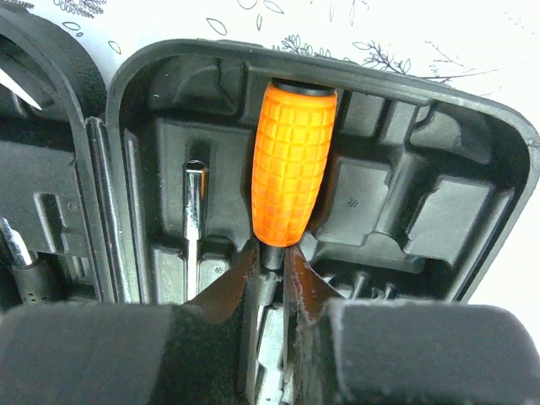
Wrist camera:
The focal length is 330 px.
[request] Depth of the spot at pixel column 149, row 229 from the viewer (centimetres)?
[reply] Approximately 13.2 cm
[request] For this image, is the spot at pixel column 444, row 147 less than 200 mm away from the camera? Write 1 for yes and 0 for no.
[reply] 1
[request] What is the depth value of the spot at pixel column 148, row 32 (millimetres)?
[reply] Approximately 109 mm
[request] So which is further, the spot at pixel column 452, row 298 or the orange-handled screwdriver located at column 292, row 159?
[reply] The spot at pixel column 452, row 298
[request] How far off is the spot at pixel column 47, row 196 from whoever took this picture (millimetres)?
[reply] Approximately 119 mm
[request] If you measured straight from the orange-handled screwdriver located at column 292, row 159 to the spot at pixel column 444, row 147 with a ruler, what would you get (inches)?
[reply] Approximately 2.4 in
